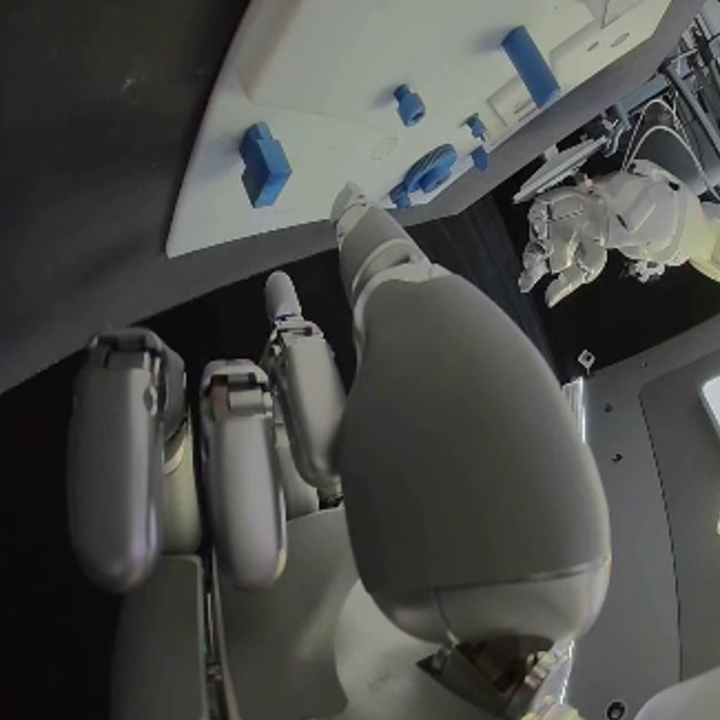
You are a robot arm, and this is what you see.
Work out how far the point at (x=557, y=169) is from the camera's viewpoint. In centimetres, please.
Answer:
That's 128.2 centimetres.
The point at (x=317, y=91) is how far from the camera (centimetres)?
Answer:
Approximately 9.8 centimetres.
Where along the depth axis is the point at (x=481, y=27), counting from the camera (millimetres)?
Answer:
Depth: 96 millimetres.
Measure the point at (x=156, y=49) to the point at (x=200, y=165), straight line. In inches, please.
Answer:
Somewhere around 2.2 inches.
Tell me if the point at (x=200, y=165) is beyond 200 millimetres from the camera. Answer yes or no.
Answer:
No.
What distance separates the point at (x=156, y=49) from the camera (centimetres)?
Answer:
5.9 centimetres, roughly.
